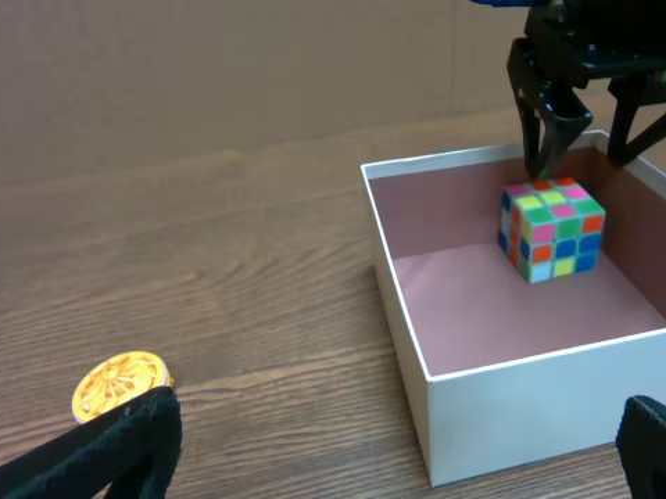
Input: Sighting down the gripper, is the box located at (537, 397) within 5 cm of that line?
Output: No
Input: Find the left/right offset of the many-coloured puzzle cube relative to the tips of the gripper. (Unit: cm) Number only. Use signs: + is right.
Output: 10.9
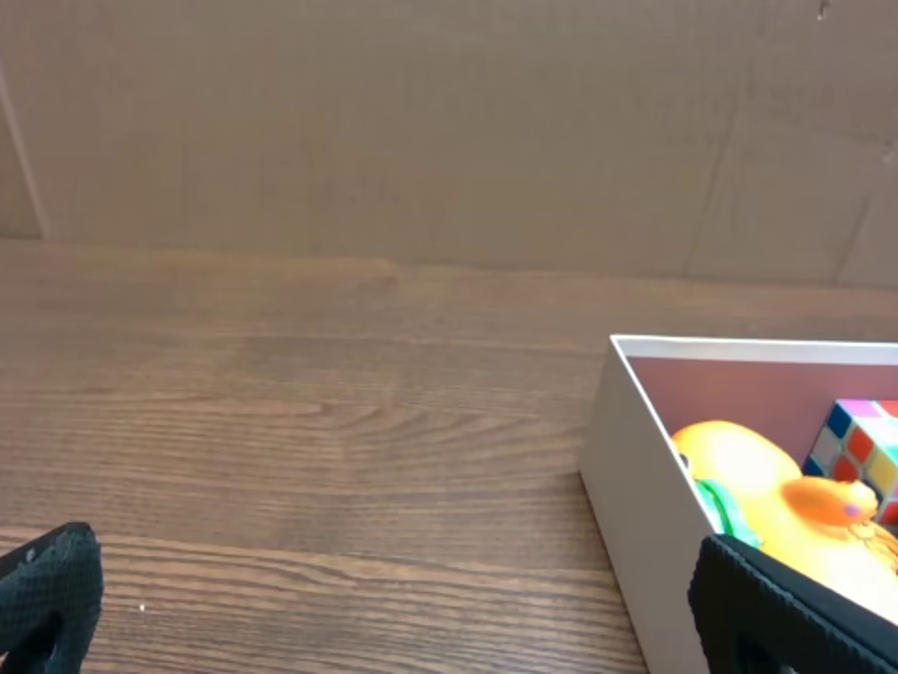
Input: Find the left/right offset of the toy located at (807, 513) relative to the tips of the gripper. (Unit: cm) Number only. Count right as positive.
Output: 16.3
